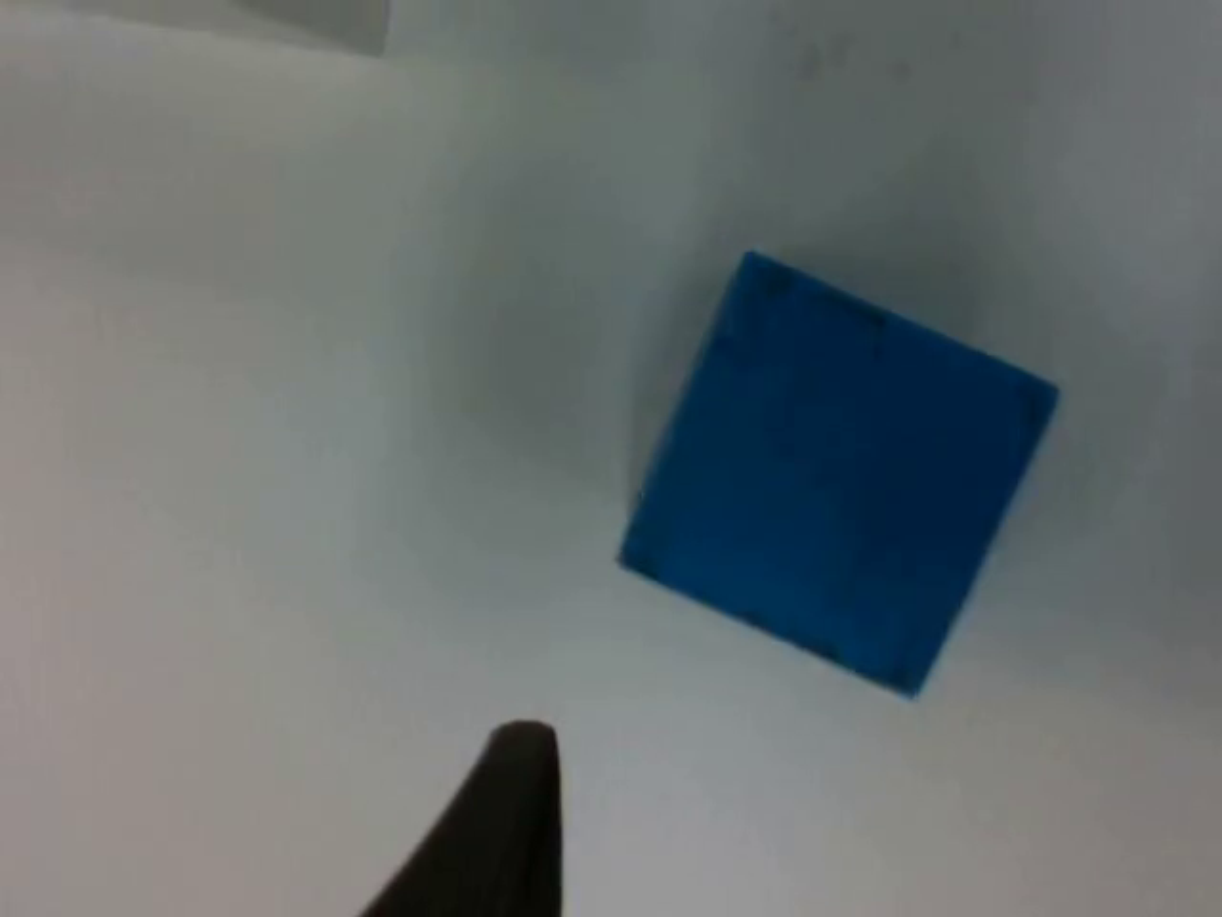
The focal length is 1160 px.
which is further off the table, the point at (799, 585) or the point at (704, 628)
It's the point at (799, 585).
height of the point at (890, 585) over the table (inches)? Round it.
It's 2 in up.
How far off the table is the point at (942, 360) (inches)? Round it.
Its height is 2 in.
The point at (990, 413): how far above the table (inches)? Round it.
It's 2 in up.
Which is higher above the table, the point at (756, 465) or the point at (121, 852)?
The point at (756, 465) is higher.
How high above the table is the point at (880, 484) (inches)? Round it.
It's 2 in up.
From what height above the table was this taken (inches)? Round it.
The camera is at 8 in.
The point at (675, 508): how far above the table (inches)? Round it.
Its height is 2 in.
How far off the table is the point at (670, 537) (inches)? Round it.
Its height is 2 in.
